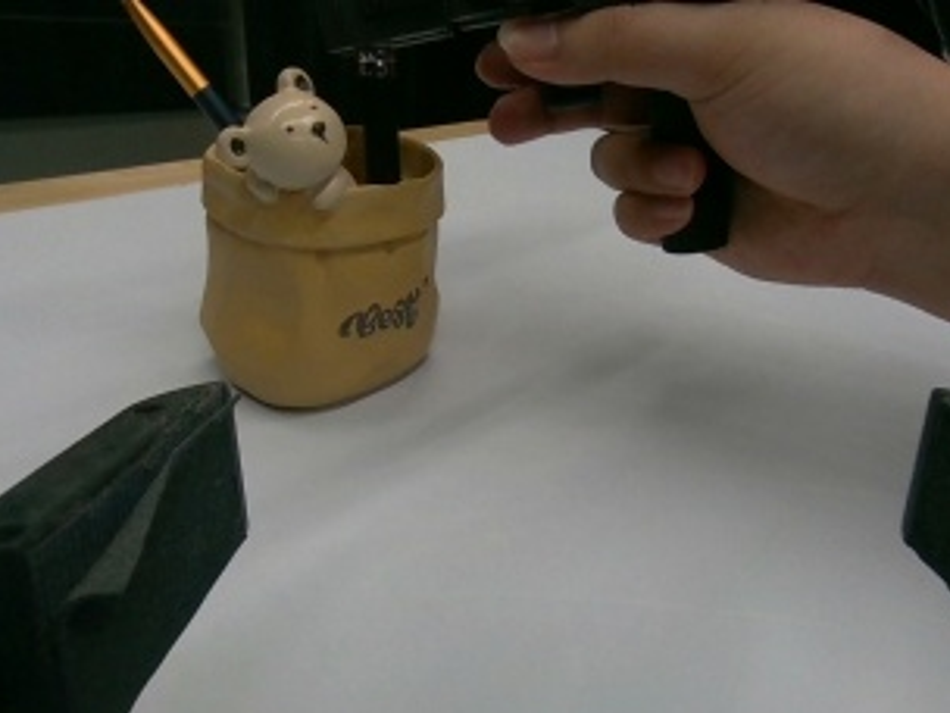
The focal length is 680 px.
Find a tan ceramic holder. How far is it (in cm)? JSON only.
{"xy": [320, 292], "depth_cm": 21.0}
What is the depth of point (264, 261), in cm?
20.6
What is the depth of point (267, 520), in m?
0.191
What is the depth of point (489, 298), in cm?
32.3
